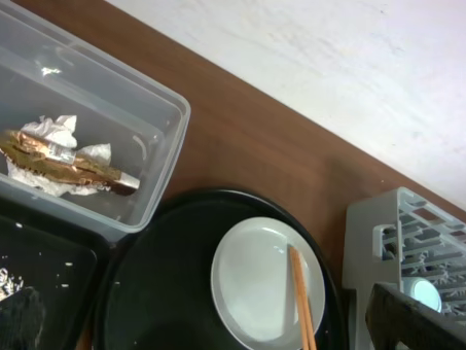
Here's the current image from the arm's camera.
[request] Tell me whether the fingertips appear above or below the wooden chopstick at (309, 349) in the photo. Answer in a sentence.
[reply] The fingertips appear above the wooden chopstick at (309, 349) in the photo.
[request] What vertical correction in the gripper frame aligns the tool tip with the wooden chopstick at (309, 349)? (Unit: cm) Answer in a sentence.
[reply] It's 32.3 centimeters down.
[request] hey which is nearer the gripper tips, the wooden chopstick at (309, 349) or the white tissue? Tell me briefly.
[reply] the white tissue
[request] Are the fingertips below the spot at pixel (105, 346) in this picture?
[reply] Nope.
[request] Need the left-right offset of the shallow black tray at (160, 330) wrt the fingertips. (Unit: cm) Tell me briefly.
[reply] 5.9 centimeters left or so.
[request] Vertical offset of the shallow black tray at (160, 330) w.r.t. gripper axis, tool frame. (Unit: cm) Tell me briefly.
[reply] 26.5 centimeters down relative to the gripper axis.
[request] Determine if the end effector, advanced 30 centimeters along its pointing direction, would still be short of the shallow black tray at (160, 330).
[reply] Nope.
